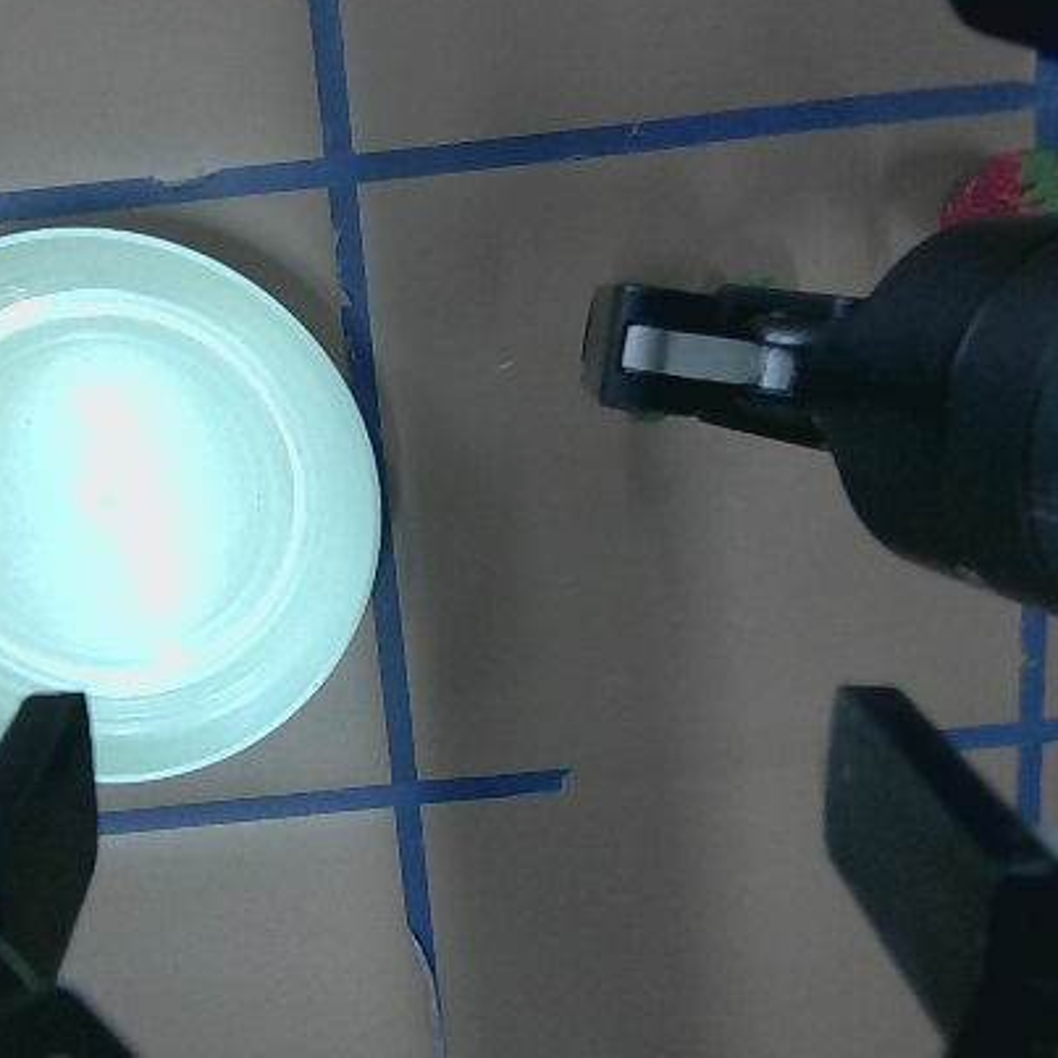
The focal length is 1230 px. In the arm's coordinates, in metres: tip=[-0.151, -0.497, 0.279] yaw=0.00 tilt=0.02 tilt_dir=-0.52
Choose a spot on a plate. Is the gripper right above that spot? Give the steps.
Plate: at (90, 473)
Where the gripper would land: (408, 364)
Error right in the picture ≈ -0.114 m
Error up in the picture ≈ -0.037 m
Picture right, in the arm's axes = (cos(yaw), sin(yaw)) = (cos(0.00), sin(0.00)) = (1.000, 0.000)
Picture up, in the arm's axes = (-sin(yaw), cos(yaw)) = (0.000, 1.000)
Move = error right × picture right + error up × picture up = -0.114 × (1.000, 0.000) + (-0.037) × (0.000, 1.000) = (-0.114, -0.037) m
New position = tip + move = (-0.151, -0.497) + (-0.114, -0.037) = (-0.265, -0.534) m
Distance to move = √((-0.114)² + (-0.037)²) = 0.120 m
Lined up (within 0.02 m)? 0.120 ≥ 0.02, so no
